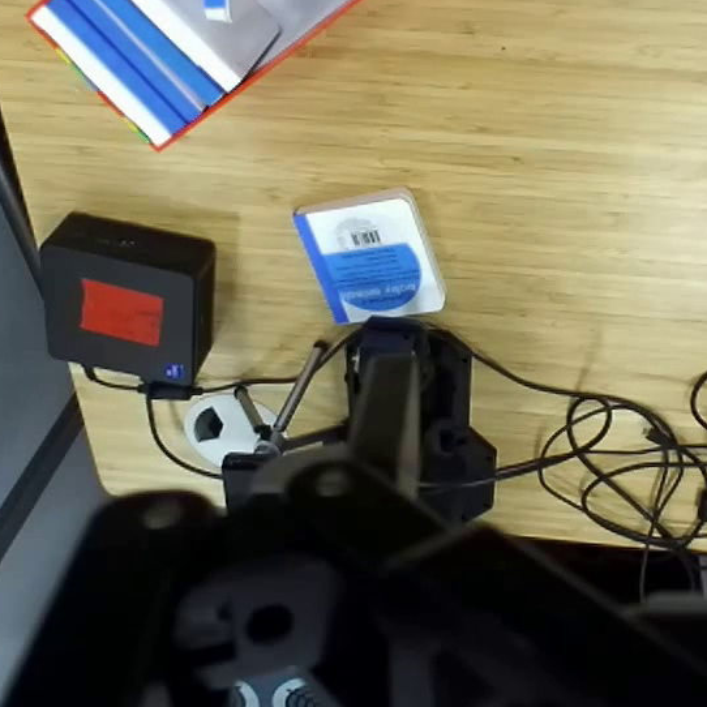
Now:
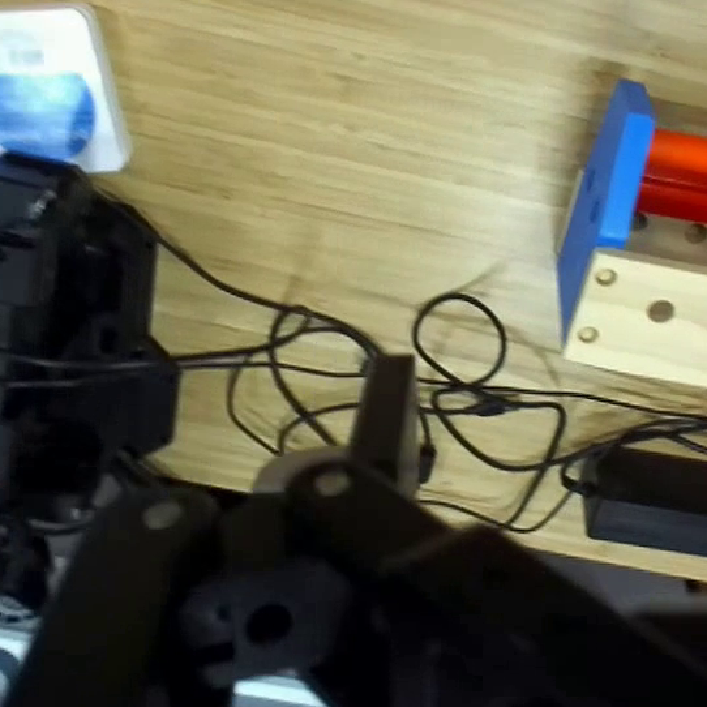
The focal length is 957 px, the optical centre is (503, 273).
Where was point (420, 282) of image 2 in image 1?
[691, 362]
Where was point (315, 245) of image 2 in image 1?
[598, 343]
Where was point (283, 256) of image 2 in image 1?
[572, 354]
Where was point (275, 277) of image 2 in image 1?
[568, 371]
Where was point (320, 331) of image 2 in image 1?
[610, 410]
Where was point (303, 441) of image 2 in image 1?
[602, 496]
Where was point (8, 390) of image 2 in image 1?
hidden
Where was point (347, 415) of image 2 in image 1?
[641, 473]
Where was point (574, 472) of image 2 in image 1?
out of view
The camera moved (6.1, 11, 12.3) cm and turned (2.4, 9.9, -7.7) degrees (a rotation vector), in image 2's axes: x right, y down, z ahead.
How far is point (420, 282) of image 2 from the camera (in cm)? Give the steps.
In image 1: (691, 362)
Lens distortion: small
With the camera's turn undone = (691, 362) rotated by (-2.4, -9.9, 7.7) degrees = (508, 414)
Parallax in y = 414 - 282 = 132 px
Pixels from centre = 414 - 273 = 141 px
Depth = (focal length · move down - pixels from centre · move ahead) / parallax = (957 · 11 - 141 · 12.3) / 132 = (10527 - 1734.3) / 132 = 8792.7 / 132 = 66.6 cm
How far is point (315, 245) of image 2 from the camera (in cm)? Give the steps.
In image 1: (598, 343)
Lens distortion: small
With the camera's turn undone = (598, 343) rotated by (-2.4, -9.9, 7.7) degrees = (420, 384)
Parallax in y = 384 - 245 = 139 px
Pixels from centre = 384 - 273 = 111 px
Depth = (focal length · move down - pixels from centre · move ahead) / parallax = (957 · 11 - 111 · 12.3) / 139 = (10527 - 1365.3) / 139 = 9161.7 / 139 = 65.9 cm
